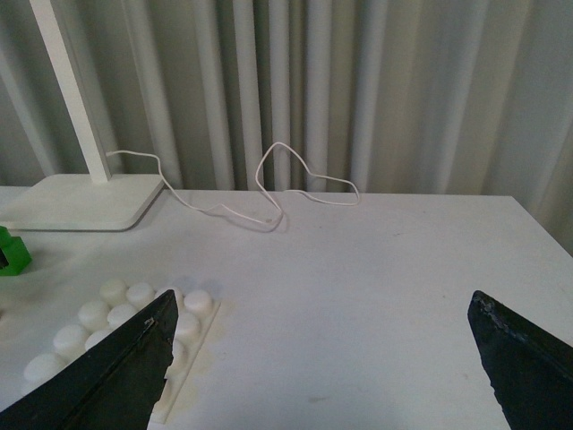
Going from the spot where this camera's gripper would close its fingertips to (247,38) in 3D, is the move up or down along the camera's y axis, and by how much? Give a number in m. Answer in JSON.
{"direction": "up", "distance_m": 0.277}

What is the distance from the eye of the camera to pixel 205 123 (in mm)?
605

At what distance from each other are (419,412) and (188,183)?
527 millimetres

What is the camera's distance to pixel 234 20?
503 millimetres

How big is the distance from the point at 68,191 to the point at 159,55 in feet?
0.860

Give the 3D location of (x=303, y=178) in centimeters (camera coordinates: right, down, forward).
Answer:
(2.7, -6.9, 60.7)

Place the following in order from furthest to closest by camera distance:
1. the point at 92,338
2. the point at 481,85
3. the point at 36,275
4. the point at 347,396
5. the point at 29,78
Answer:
1. the point at 29,78
2. the point at 481,85
3. the point at 36,275
4. the point at 92,338
5. the point at 347,396

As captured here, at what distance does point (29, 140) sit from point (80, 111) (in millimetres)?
182

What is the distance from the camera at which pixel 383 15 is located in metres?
0.475

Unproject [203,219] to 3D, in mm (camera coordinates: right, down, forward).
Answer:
(-123, 0, 526)

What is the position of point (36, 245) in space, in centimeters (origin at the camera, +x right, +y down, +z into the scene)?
(-33.6, 3.6, 47.3)

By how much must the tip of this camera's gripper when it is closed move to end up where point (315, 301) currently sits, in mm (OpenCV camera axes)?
(23, 65, 278)

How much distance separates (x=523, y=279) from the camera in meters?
0.400

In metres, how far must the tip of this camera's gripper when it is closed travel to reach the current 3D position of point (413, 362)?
0.257

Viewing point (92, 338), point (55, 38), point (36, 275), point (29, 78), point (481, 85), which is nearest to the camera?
point (92, 338)

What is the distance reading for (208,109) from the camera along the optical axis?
57.3 cm

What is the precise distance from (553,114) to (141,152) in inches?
26.36

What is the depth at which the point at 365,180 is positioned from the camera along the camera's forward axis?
594mm

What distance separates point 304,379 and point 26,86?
64.0cm

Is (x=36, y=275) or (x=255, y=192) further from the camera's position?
(x=255, y=192)

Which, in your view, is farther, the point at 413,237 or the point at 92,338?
the point at 413,237

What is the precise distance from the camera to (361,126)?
55.3 centimetres

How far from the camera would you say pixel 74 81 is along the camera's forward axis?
0.506 meters

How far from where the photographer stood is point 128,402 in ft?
0.247

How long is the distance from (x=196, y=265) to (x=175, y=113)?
29.6 cm

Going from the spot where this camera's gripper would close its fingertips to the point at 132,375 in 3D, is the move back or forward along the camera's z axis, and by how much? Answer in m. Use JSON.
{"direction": "back", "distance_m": 0.025}

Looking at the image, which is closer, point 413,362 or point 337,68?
point 413,362
